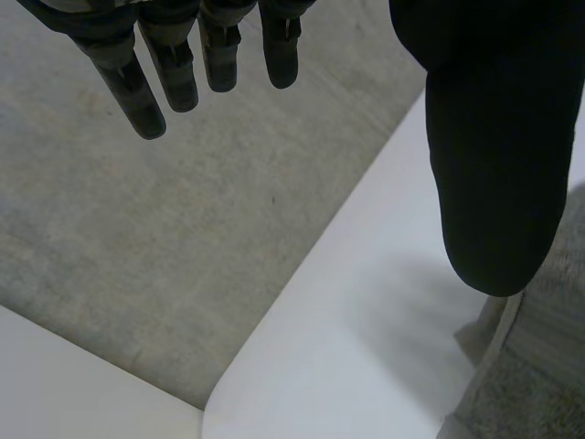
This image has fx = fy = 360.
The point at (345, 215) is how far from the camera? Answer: 57 cm
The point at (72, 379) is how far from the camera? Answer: 48 cm
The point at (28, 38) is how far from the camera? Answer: 49 cm
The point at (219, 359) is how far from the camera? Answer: 61 cm
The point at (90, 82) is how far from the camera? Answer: 51 cm
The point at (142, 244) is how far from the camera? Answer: 56 cm
